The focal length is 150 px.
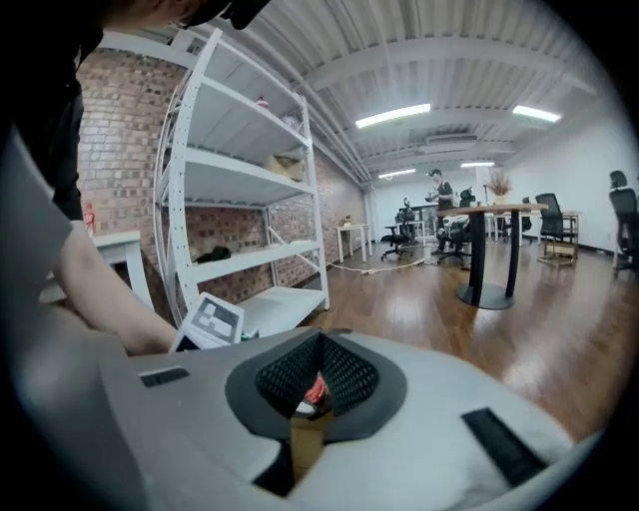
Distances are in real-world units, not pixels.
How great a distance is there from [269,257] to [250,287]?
759mm

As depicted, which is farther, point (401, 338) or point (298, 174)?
point (298, 174)

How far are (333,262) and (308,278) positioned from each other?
0.941 meters

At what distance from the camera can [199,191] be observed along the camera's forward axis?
0.699 m

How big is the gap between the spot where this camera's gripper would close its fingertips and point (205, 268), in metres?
0.516

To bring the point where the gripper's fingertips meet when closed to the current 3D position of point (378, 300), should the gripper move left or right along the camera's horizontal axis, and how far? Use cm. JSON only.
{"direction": "right", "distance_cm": 54.8}

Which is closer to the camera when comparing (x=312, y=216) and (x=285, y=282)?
(x=285, y=282)

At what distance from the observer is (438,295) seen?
1141 millimetres

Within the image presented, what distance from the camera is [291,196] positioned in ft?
3.846

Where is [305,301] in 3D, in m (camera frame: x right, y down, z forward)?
(-0.114, 0.381, 1.100)

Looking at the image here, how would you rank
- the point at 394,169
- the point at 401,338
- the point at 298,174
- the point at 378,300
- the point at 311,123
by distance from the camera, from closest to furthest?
the point at 401,338
the point at 298,174
the point at 378,300
the point at 311,123
the point at 394,169

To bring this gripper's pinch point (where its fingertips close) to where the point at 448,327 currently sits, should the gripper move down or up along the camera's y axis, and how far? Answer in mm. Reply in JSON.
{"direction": "down", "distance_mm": 437}

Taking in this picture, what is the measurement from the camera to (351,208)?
14.156ft

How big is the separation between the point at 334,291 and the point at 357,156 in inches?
136.61

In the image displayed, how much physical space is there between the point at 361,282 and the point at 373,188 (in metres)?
4.720

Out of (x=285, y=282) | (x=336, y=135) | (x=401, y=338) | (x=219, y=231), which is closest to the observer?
(x=401, y=338)

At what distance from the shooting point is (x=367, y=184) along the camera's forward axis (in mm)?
5290

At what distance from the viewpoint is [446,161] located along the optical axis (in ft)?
12.401

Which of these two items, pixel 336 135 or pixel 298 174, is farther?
pixel 336 135

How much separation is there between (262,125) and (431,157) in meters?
5.154

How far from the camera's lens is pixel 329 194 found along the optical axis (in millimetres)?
2975

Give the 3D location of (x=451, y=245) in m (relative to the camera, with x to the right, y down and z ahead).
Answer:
(2.150, -0.106, 2.005)

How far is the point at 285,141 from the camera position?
100.4 cm

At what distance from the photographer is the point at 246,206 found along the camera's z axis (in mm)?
1229

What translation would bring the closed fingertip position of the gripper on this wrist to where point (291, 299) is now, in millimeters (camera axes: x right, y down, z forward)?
(-226, 335, 1056)

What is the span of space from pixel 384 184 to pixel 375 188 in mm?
369

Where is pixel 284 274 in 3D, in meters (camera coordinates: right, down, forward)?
(-0.414, 0.269, 1.689)
